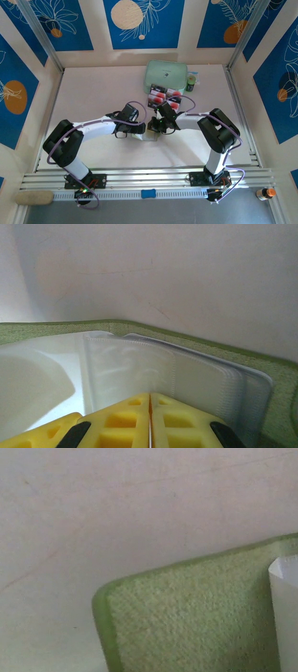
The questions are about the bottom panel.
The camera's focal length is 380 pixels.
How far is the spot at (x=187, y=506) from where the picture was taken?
Roughly 11cm from the viewpoint.

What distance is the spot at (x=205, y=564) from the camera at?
That's 11cm.

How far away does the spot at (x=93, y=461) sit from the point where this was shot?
Estimated at 11cm.

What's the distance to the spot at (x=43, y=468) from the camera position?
Roughly 11cm from the viewpoint.

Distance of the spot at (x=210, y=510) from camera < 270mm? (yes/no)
yes

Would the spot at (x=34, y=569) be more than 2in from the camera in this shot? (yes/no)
yes

